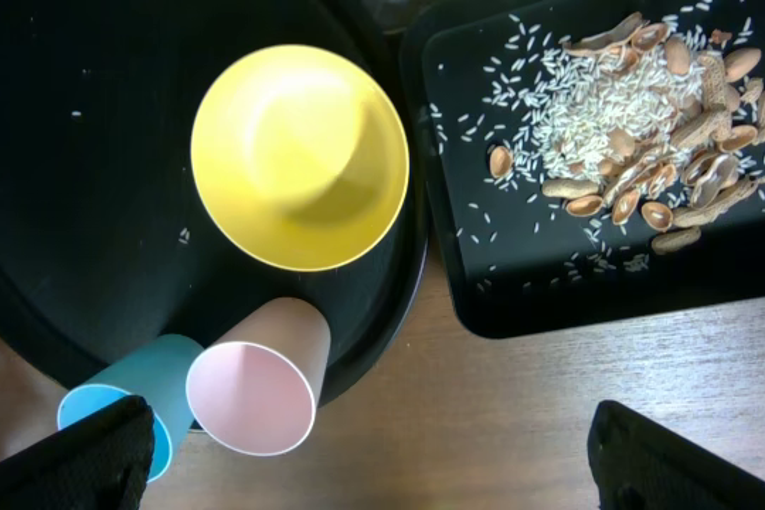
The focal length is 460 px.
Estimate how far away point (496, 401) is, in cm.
33.7
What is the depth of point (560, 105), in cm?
26.2
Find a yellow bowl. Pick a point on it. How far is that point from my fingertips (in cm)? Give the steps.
Where the fingertips would meet: at (367, 422), depth ≈ 9.5 cm
Yellow bowl: at (298, 143), depth ≈ 28.5 cm
Forward = object depth - fingertip depth = 28.5 - 9.5 = 19.0 cm
Right of the fingertips ≈ -4.4 cm
Down from the fingertips ≈ -10.3 cm
Distance = √(forward² + right² + down²) = √(19.0² + (-4.4)² + (-10.3)²) = 22.1 cm
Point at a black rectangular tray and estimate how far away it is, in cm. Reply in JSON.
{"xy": [755, 257], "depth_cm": 27.1}
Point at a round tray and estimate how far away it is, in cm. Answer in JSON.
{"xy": [65, 82], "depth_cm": 29.8}
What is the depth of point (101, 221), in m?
0.330
